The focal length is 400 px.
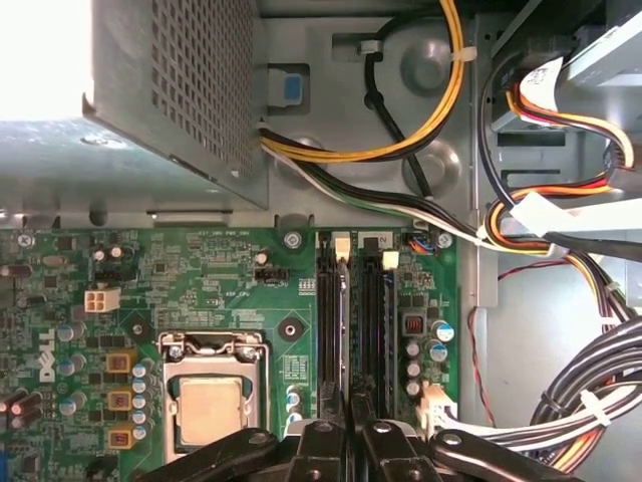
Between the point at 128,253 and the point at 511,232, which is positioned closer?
the point at 511,232

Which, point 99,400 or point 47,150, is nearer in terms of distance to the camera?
point 47,150

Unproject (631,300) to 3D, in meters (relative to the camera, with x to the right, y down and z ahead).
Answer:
(0.114, 0.020, 0.144)

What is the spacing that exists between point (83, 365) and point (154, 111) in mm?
172

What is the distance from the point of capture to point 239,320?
193 millimetres

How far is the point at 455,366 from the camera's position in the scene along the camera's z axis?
7.38 inches

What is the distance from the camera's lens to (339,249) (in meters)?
0.17

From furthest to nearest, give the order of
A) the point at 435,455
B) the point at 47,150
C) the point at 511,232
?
the point at 511,232
the point at 435,455
the point at 47,150

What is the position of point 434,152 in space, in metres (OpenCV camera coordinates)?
(0.058, -0.048, 0.201)

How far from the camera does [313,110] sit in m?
0.20

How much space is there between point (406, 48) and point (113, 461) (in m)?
0.25

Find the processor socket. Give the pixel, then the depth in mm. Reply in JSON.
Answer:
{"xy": [213, 402], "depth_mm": 187}

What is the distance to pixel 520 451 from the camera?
0.14 metres

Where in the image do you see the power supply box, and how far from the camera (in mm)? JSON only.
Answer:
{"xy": [171, 89], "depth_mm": 79}

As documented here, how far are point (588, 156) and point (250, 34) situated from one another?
16.9 cm

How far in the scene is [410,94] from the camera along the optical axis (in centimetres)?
20.1

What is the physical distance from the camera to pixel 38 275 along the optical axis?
196 mm

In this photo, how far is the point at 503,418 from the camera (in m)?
0.20

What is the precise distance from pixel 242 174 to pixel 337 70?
0.09 meters
